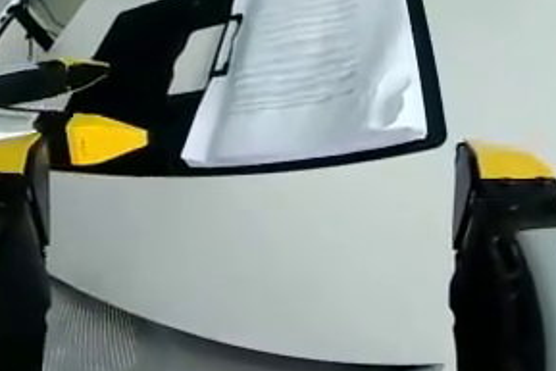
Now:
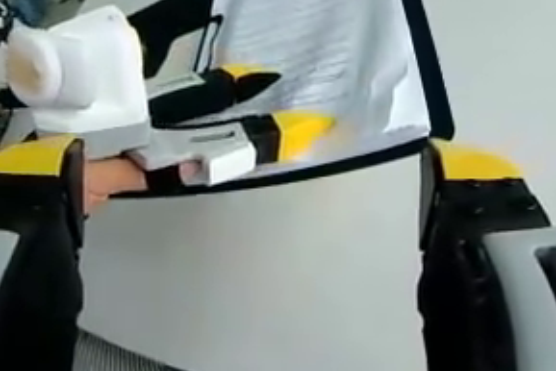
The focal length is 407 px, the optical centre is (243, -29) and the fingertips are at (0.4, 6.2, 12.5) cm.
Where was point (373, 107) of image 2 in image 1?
[379, 107]
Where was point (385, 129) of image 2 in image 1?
[387, 129]
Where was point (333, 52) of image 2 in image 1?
[344, 57]
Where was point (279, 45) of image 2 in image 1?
[295, 46]
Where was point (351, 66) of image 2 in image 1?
[359, 70]
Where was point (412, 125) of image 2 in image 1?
[410, 128]
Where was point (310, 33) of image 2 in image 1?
[324, 38]
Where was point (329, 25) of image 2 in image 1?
[342, 33]
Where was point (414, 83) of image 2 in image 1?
[415, 90]
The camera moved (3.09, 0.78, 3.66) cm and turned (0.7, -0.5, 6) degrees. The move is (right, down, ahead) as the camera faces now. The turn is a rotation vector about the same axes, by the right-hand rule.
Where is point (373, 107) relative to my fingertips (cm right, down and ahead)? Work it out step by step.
Match in image 1: (379, 107)
Lens distortion: too large to triangulate
Depth ≈ 24.6 cm
Right of the camera ≈ 8.5 cm
Down from the camera ≈ 8.9 cm
From the fingertips = (right, down, depth) - fingertips = (8.5, 8.9, 24.6) - (0.4, 6.2, 12.5) = (8.1, 2.7, 12.1) cm
Would closing now pinch that exact spot? no
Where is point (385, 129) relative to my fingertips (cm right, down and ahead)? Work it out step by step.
Match in image 1: (387, 129)
Lens distortion: too large to triangulate
Depth ≈ 22.9 cm
Right of the camera ≈ 8.9 cm
Down from the camera ≈ 9.9 cm
From the fingertips = (right, down, depth) - fingertips = (8.9, 9.9, 22.9) - (0.4, 6.2, 12.5) = (8.5, 3.7, 10.4) cm
Would closing now pinch that exact spot? no
